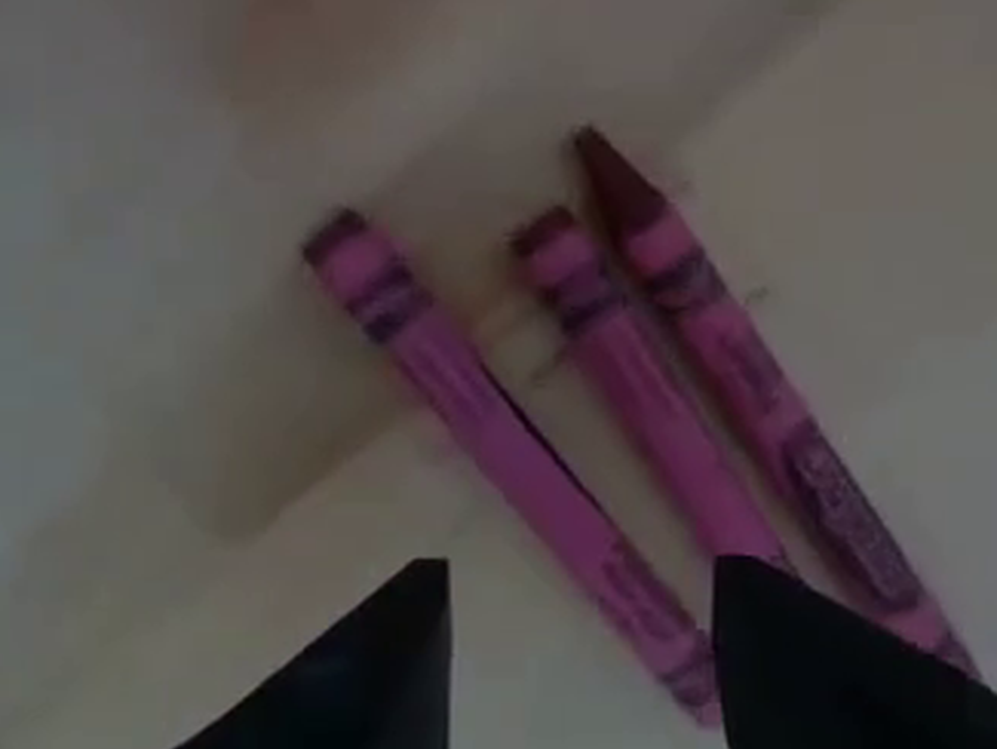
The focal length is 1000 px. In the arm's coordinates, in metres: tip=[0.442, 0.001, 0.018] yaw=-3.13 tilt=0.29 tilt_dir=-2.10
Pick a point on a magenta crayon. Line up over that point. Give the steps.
Magenta crayon: pixel (357, 262)
Going straight down, the gripper lands at: (559, 566)
Gap right in the picture ≈ -0.024 m
Gap up in the picture ≈ 0.037 m
Picture right, in the arm's axes = (cos(yaw), sin(yaw)) = (cos(-3.13), sin(-3.13)) = (-1.000, -0.012)
Picture up, in the arm's axes = (-sin(yaw), cos(yaw)) = (0.012, -1.000)
Move = gap right * picture right + gap up * picture up = -0.024 * (-1.000, -0.012) + 0.037 * (0.012, -1.000) = (0.024, -0.037) m
Target = tip + move = (0.442, 0.001) + (0.024, -0.037) = (0.466, -0.036) m
Distance to move = sqrt(0.024^2 + (-0.037)^2) = 0.044 m
Lined up before moving (within 0.02 m)? 0.044 >= 0.02, so no
